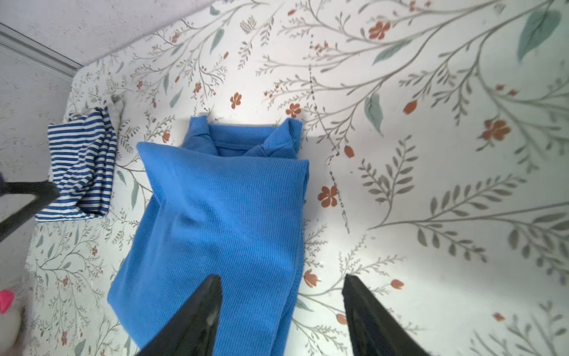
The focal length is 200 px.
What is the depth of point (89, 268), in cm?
29.4
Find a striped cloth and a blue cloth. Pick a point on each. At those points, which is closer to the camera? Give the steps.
Striped cloth: at (81, 140), depth ≈ 32.8 cm
Blue cloth: at (222, 220), depth ≈ 15.7 cm
Compare the depths: 15.7 < 32.8
Answer: blue cloth
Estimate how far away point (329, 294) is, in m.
0.145
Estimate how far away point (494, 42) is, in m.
0.127
